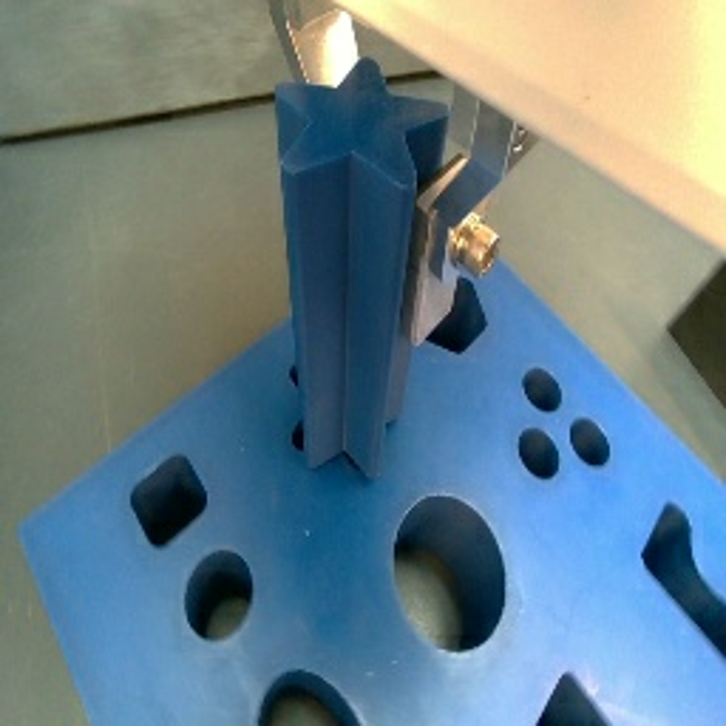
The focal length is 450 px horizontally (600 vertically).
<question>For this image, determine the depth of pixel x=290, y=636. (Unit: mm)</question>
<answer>That's 147 mm.</answer>
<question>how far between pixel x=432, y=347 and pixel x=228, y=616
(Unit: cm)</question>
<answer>Approximately 12.7 cm.</answer>
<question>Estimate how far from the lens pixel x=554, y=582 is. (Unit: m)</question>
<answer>The depth is 0.167 m.</answer>
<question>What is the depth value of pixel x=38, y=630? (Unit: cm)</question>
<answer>It's about 18.1 cm away.</answer>
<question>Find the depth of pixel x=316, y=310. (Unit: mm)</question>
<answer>125 mm or so.</answer>
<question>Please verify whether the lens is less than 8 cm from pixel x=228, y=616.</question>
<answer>no</answer>
